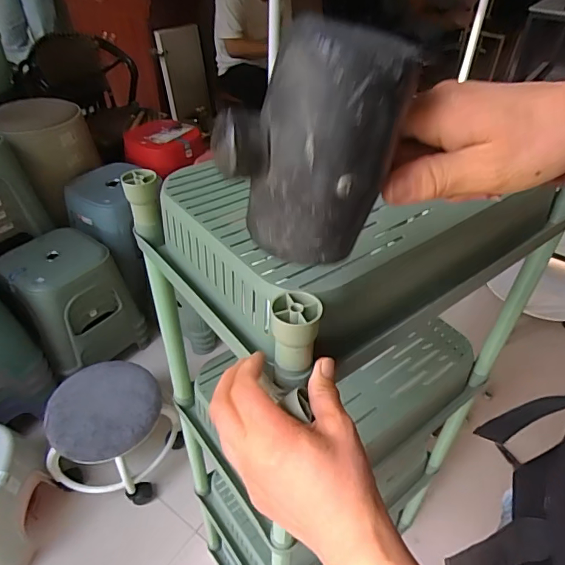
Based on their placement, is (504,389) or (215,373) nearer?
(215,373)

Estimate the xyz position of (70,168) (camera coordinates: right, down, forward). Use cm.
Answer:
(-88.2, -47.4, 188.0)

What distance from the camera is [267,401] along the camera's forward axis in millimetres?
287

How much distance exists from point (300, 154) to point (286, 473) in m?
0.181

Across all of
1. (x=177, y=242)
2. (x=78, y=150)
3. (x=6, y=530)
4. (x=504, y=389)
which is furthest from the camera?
(x=78, y=150)

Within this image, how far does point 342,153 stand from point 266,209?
0.050 metres

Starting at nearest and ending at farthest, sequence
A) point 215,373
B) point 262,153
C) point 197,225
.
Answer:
point 262,153
point 197,225
point 215,373

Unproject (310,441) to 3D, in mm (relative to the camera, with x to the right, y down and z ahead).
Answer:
(17, 95, 269)

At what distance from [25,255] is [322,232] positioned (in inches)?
60.17

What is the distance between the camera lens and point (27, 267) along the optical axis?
143.2cm

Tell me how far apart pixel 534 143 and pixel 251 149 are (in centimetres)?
14.0

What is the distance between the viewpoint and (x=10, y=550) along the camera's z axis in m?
1.128

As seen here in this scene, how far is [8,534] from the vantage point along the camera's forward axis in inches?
44.22

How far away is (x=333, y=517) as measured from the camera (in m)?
0.255

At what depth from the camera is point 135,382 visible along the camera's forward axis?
1284 millimetres

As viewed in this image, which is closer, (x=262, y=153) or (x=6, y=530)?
(x=262, y=153)

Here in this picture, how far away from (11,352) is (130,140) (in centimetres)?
99.2

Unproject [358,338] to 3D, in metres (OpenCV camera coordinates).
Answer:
(0.066, 0.048, 0.389)

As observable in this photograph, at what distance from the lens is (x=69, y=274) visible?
55.30 inches

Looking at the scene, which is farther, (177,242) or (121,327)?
(121,327)

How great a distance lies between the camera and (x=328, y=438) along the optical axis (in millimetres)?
274

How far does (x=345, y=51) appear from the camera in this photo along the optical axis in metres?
0.176

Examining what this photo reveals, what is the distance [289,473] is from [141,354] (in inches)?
59.53
